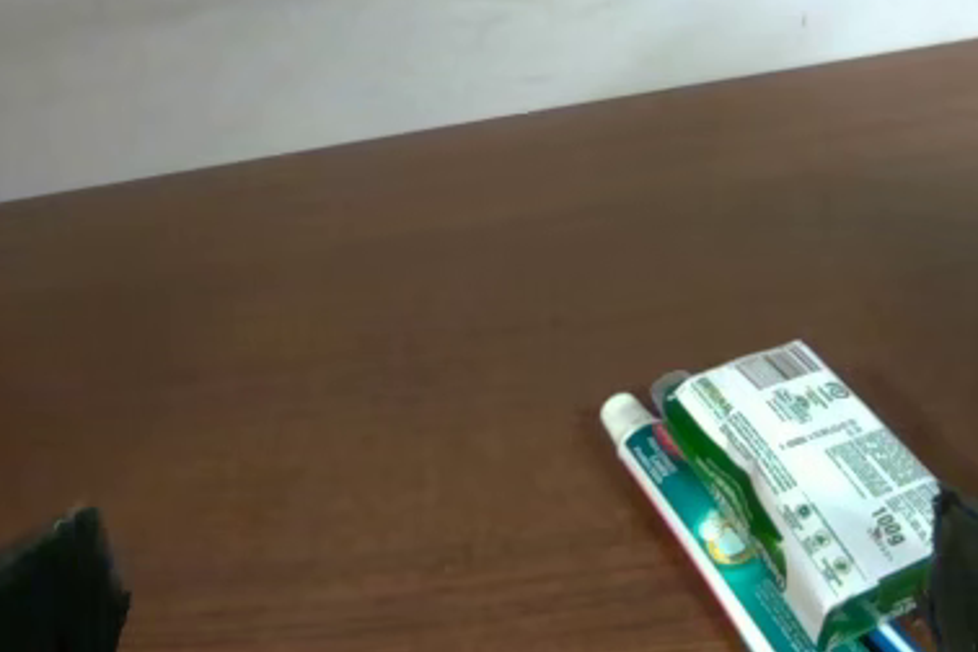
the toothpaste box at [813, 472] offset left or right of the gripper = Right by 3.3 inches.
TCP to the toothpaste box along tool axis = 4.8 inches.
